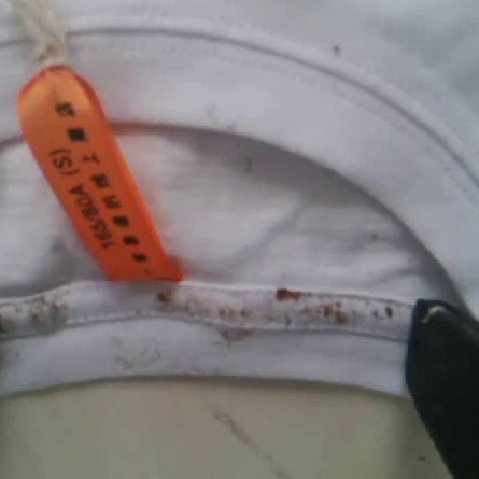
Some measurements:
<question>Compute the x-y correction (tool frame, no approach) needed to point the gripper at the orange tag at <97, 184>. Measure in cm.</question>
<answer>2.0 centimeters left, then 4.1 centimeters up.</answer>
